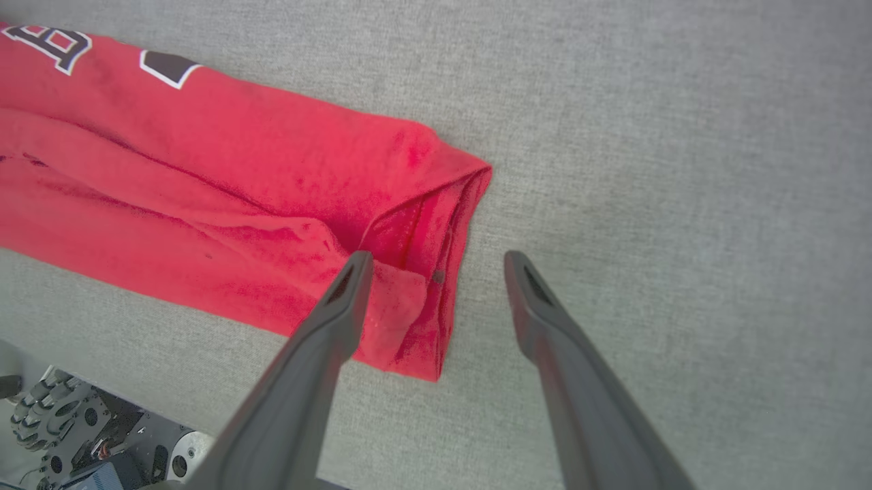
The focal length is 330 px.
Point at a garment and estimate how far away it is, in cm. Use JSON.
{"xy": [201, 186], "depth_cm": 15.4}
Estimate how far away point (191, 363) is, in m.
0.18
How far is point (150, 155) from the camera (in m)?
0.16
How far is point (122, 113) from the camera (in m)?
0.16
